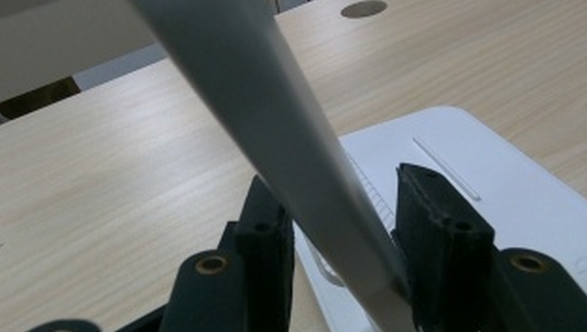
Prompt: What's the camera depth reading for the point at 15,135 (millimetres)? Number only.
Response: 377

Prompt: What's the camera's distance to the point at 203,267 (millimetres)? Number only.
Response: 70

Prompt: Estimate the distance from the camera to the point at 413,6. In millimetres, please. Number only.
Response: 406

